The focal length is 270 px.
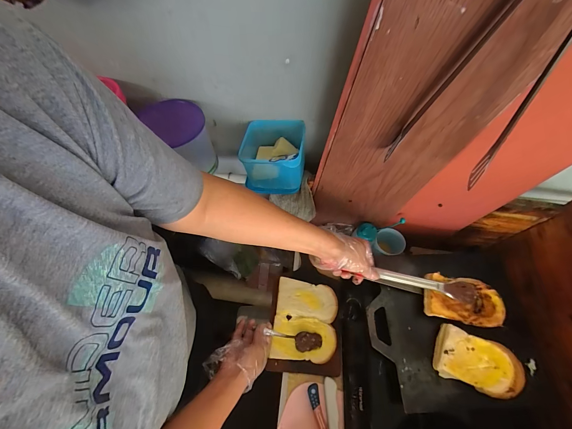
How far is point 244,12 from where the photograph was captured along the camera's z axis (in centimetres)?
32.8

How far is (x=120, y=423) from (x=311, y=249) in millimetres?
342

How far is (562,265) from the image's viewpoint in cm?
56.5

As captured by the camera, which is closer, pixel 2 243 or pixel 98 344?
pixel 2 243

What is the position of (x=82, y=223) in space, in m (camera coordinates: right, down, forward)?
(-0.160, 0.007, 0.208)

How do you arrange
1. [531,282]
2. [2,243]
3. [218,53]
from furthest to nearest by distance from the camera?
[531,282] → [218,53] → [2,243]

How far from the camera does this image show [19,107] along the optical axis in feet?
0.57

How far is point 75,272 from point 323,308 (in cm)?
55.6

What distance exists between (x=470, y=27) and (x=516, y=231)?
1.940 ft

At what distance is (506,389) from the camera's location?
0.47m

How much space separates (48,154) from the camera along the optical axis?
0.631 ft

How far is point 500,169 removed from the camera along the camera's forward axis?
462 millimetres

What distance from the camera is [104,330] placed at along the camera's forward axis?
0.25 meters

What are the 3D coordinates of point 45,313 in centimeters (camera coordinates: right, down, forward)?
(-17.6, 7.2, 19.4)

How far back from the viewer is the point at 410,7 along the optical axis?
26.2cm

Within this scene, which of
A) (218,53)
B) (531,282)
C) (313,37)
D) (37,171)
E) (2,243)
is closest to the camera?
(2,243)

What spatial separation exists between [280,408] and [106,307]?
0.52 metres

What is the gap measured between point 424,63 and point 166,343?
47.6 centimetres

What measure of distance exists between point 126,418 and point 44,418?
13.0 cm

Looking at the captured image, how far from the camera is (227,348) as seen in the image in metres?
0.50

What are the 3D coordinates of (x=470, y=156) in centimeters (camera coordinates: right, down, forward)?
(31.8, -10.1, 45.9)

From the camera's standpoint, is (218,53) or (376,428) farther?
(376,428)

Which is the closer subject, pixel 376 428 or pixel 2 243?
pixel 2 243
